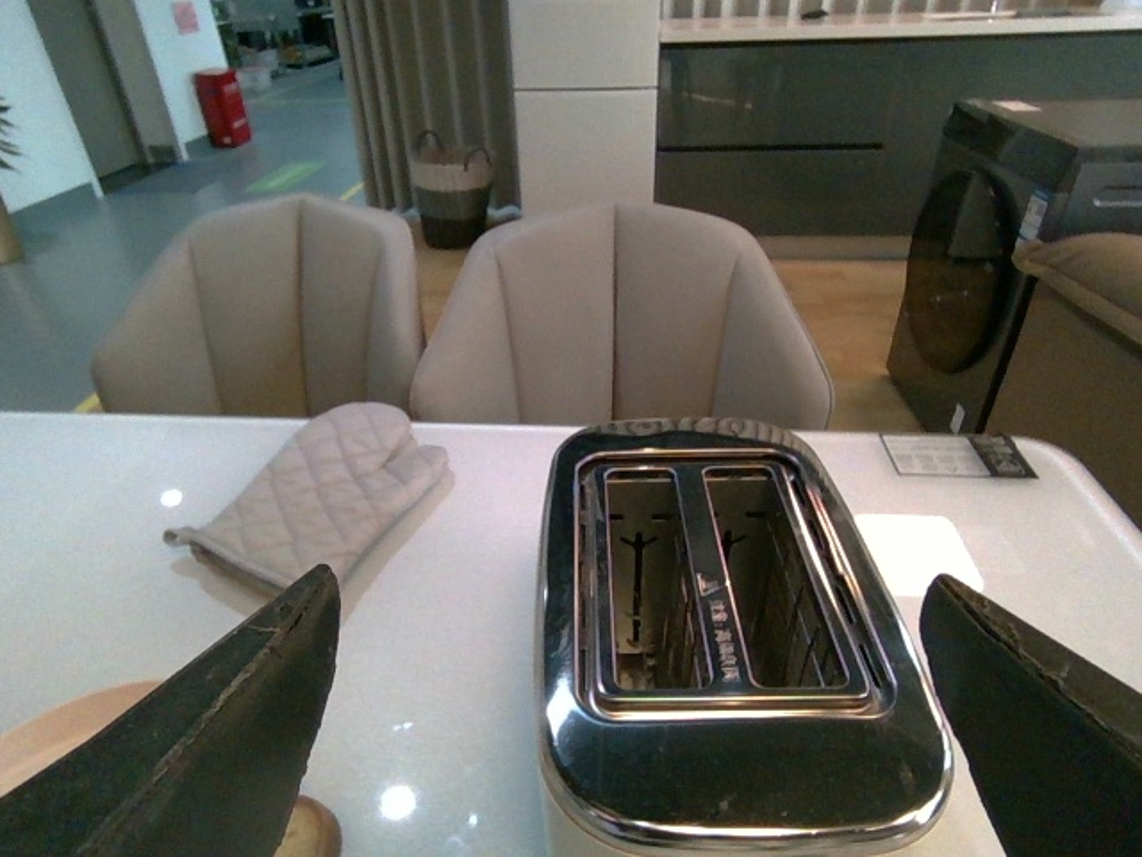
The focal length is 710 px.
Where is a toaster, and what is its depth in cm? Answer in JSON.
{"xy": [736, 704], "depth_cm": 26.2}
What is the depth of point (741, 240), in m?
0.89
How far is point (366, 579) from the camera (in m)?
0.59
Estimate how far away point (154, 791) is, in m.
0.06
